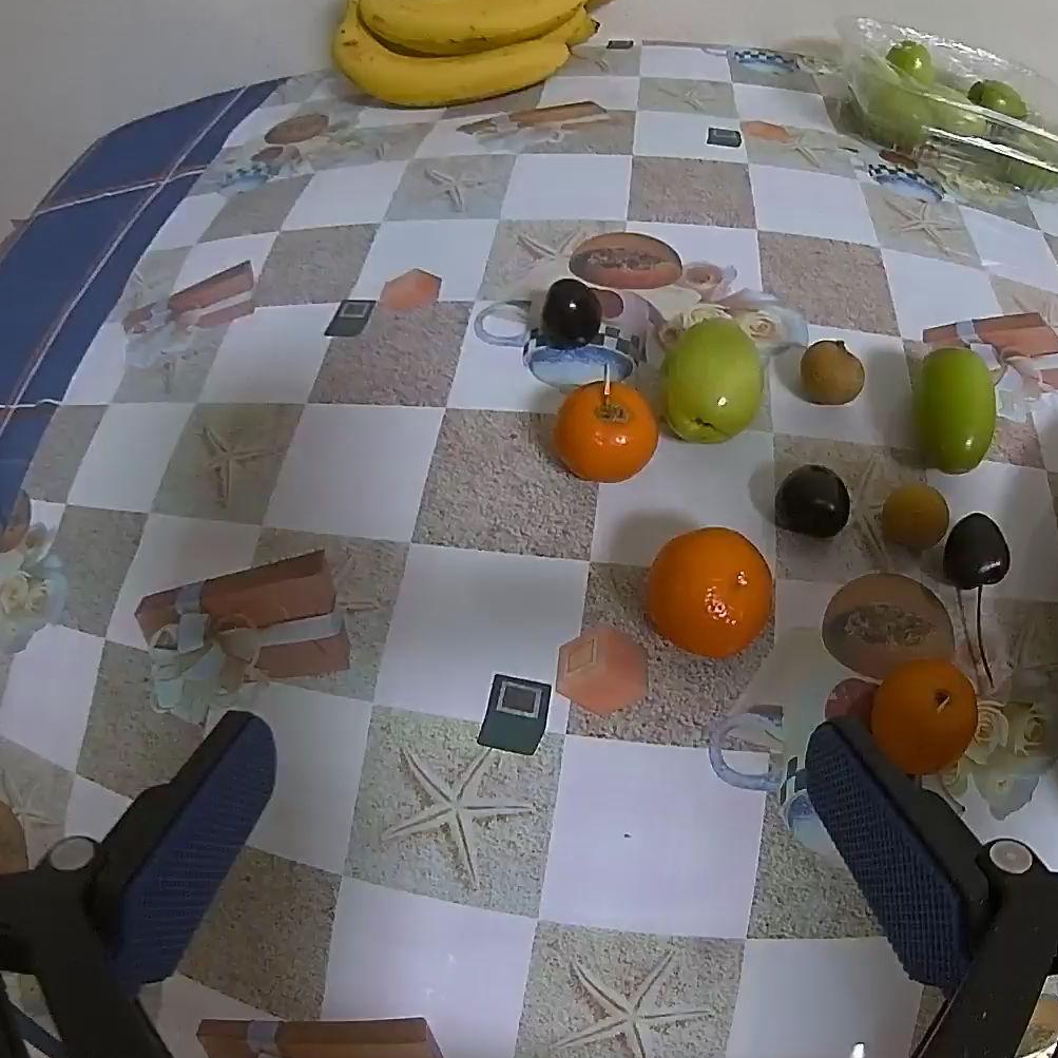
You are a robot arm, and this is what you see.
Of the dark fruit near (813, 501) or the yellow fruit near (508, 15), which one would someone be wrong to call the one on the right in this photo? the yellow fruit
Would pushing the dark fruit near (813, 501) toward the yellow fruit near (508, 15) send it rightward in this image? no
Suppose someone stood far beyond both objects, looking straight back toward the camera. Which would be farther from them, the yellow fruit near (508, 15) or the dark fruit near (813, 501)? the dark fruit
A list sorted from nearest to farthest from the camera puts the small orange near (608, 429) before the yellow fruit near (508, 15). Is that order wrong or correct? correct
